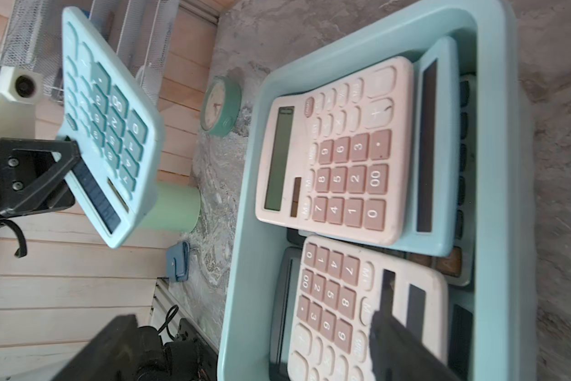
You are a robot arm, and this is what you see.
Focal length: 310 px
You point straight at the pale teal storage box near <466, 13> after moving 111 mm to the right and 79 mm up.
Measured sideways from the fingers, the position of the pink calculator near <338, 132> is 64 mm to the right.
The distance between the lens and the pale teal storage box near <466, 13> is 162 mm.
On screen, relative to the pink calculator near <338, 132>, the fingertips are lower.
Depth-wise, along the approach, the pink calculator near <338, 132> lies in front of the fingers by 164 mm.
